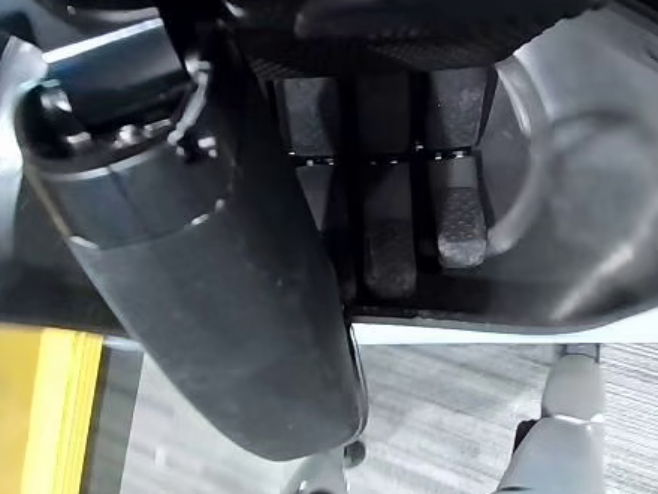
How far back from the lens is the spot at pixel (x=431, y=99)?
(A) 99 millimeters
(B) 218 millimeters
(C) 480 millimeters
A

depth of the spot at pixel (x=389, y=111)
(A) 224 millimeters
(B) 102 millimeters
B

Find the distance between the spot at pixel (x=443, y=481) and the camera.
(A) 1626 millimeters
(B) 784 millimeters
B

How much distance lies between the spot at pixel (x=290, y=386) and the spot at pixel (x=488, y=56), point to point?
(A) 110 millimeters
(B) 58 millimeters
B

